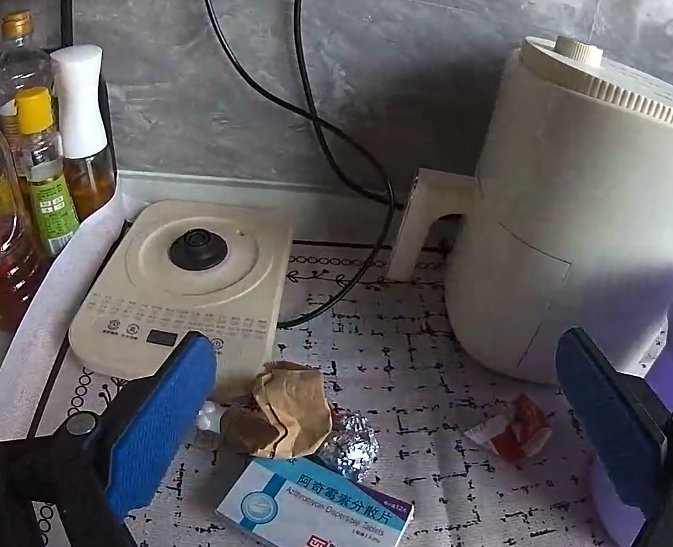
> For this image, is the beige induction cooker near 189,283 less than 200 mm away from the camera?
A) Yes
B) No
B
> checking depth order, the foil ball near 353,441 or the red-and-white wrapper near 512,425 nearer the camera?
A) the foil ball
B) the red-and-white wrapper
A
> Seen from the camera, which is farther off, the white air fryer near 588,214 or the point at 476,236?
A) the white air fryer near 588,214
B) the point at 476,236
B
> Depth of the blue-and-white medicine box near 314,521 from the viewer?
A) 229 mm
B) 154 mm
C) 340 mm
A
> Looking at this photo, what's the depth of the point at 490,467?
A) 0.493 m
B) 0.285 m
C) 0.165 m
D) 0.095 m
B
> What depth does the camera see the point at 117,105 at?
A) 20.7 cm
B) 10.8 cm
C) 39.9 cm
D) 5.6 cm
C
